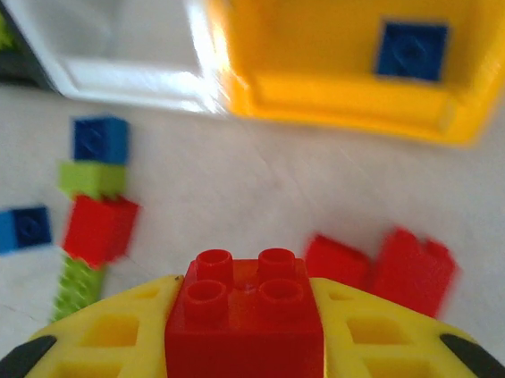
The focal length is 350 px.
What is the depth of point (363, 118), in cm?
17.0
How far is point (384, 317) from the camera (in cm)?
6.7
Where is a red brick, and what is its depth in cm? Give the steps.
Position in the image: (245, 301)
Edge pixels: (171, 313), (317, 313)
Apparent size = 317 - 171 = 146 px
True size ≈ 2.9 cm
Distance from the camera = focal length * true size / apparent size = 350 * 2.9 / 146 = 7.0 cm
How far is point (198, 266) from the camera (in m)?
0.086
